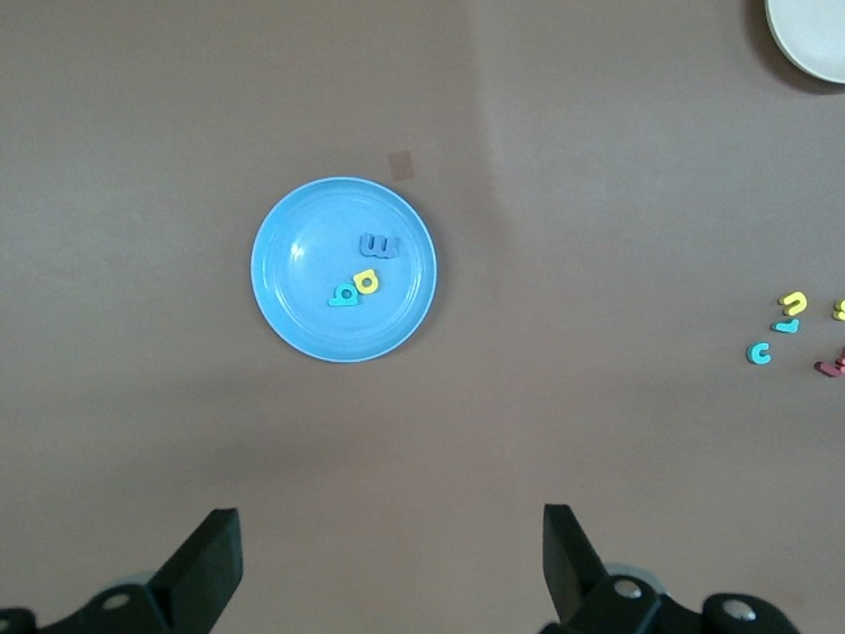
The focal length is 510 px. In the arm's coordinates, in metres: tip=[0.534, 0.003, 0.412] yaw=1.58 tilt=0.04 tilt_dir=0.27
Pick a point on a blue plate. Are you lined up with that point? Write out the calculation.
Blue plate: at (309, 251)
Where the gripper would land: (413, 333)
Error right in the picture ≈ -0.112 m
Error up in the picture ≈ 0.091 m
Picture right, in the arm's axes = (cos(yaw), sin(yaw)) = (cos(1.58), sin(1.58)) = (-0.009, 1.000)
Picture up, in the arm's axes = (-sin(yaw), cos(yaw)) = (-1.000, -0.009)
Move = error right × picture right + error up × picture up = -0.112 × (-0.009, 1.000) + 0.091 × (-1.000, -0.009) = (-0.090, -0.113) m
Goal = tip + move = (0.534, 0.003) + (-0.090, -0.113) = (0.444, -0.110) m
Length of the move = √((-0.090)² + (-0.113)²) = 0.144 m
Lined up (within 0.02 m)? 0.144 ≥ 0.02, so no
